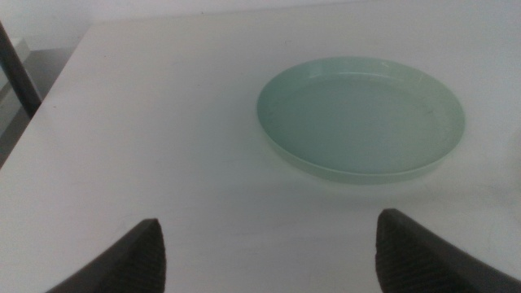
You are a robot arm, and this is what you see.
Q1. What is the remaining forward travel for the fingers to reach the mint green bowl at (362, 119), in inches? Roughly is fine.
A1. 10 inches.

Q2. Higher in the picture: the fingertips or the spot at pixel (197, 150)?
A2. The spot at pixel (197, 150).

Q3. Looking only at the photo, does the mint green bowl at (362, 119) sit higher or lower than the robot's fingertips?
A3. Higher.

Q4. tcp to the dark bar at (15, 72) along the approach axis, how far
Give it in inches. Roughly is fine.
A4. 11 inches.

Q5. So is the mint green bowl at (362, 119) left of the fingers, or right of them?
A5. Right.

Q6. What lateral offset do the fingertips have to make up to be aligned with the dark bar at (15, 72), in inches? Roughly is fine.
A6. Left 10 inches.

